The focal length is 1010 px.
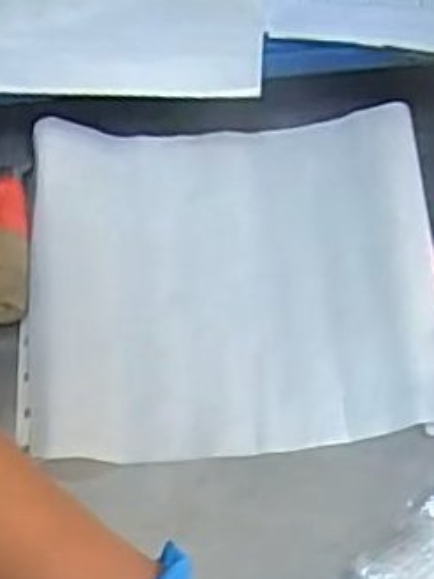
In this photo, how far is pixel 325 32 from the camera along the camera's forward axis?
0.58 metres

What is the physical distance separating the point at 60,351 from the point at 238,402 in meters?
0.10

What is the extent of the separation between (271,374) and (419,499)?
0.11 m

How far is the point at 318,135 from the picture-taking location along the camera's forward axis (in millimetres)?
631

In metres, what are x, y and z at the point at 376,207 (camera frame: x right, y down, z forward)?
(0.094, -0.047, 0.600)

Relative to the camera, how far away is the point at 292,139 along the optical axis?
0.63 m

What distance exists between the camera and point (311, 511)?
19.65 inches

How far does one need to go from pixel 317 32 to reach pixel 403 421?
0.22 m

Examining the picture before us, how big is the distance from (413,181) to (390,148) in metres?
0.03

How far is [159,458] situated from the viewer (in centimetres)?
52.1

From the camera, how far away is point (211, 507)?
50.7 centimetres

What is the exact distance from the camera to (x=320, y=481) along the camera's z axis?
1.657ft

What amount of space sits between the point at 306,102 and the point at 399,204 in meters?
0.08

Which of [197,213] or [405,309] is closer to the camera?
[405,309]

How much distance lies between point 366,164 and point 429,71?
63 mm

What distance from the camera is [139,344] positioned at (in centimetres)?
55.4

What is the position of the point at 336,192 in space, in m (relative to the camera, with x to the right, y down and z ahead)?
(0.072, -0.057, 0.617)

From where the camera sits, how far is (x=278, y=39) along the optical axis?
58.4cm

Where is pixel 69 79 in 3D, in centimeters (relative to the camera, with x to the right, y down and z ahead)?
(-7.7, -10.9, 56.1)
